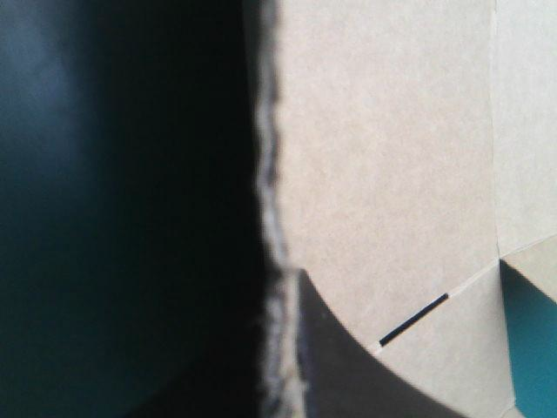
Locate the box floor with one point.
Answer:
(392, 157)

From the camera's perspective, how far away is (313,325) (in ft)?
0.284

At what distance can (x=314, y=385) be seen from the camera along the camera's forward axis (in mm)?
67

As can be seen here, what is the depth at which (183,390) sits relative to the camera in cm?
6.6

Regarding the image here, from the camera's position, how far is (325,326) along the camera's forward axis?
8.6 cm

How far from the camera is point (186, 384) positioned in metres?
0.068

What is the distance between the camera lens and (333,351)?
0.076 meters

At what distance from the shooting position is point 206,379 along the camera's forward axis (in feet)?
0.226

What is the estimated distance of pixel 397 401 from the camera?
6.1cm
